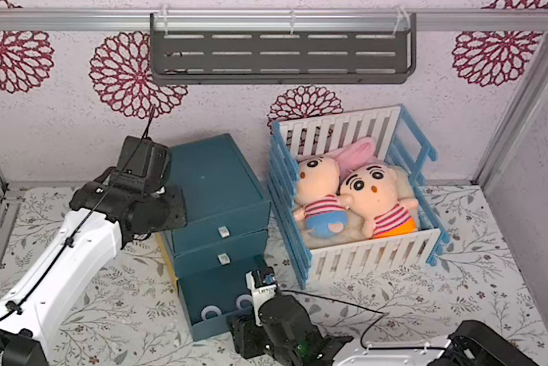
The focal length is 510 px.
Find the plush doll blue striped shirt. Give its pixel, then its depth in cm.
(327, 218), 105.6 cm
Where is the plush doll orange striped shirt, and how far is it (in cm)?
(372, 191), 102.5 cm
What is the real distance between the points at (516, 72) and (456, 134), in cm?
17.1
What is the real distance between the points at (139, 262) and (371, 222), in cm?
49.2
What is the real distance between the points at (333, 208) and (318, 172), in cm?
7.9
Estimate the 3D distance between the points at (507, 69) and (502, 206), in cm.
32.4
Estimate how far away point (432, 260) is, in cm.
108.7
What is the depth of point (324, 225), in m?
1.017
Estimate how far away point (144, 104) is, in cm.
111.9
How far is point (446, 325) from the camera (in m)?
1.002
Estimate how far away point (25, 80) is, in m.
1.065
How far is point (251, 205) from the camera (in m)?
0.908
